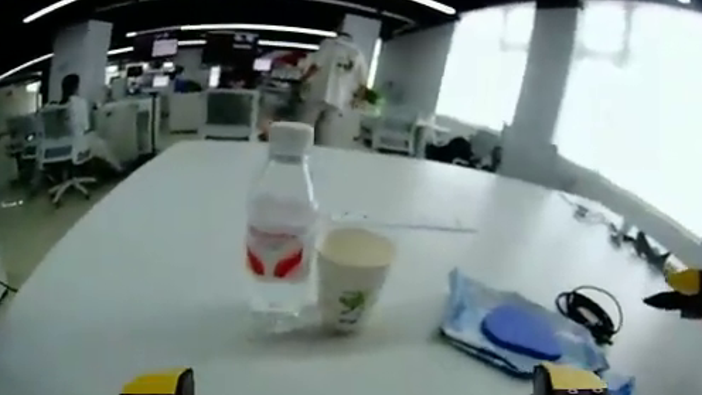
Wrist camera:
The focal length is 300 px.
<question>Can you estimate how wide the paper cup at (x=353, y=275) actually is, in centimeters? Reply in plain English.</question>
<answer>The paper cup at (x=353, y=275) is approximately 5.9 centimeters in width.</answer>
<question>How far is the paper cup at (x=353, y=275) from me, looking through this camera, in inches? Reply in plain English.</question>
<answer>The paper cup at (x=353, y=275) has a depth from the camera of 9.6 inches.</answer>
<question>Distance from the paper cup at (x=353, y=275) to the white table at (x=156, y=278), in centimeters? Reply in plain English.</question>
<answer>Between the white table at (x=156, y=278) and the paper cup at (x=353, y=275), the distance is 22.7 centimeters.</answer>
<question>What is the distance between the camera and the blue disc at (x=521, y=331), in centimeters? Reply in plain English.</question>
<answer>From where the picture was taken, the blue disc at (x=521, y=331) is about 29.3 centimeters away.</answer>
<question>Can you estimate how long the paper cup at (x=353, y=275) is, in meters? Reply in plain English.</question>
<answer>The length of the paper cup at (x=353, y=275) is about 0.099 meters.</answer>
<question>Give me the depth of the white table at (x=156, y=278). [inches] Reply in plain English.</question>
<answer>Measured from the camera, the white table at (x=156, y=278) is 11.2 inches away.</answer>
